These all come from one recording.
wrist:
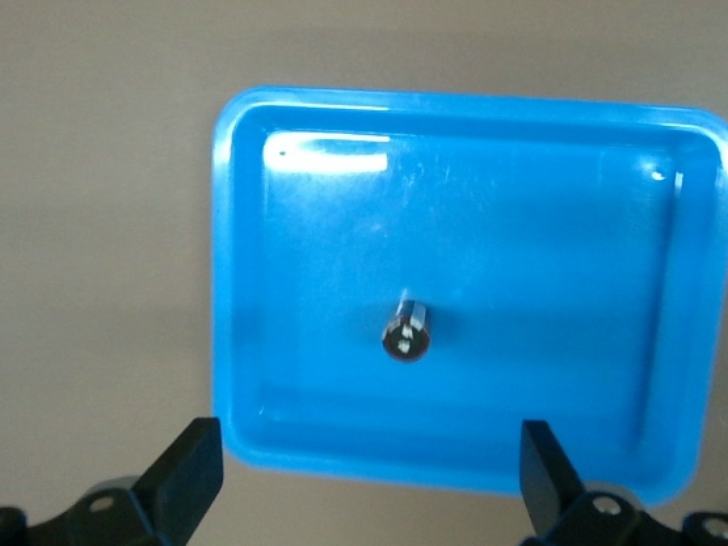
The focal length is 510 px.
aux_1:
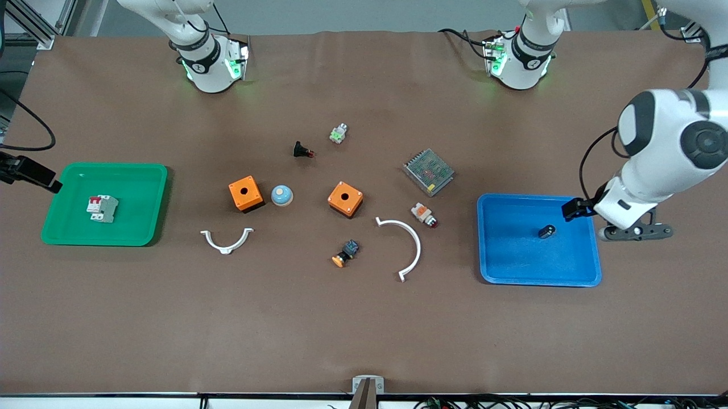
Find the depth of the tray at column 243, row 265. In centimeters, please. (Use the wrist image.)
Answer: 35.5 cm
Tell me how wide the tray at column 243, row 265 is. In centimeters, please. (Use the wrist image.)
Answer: 33.5 cm
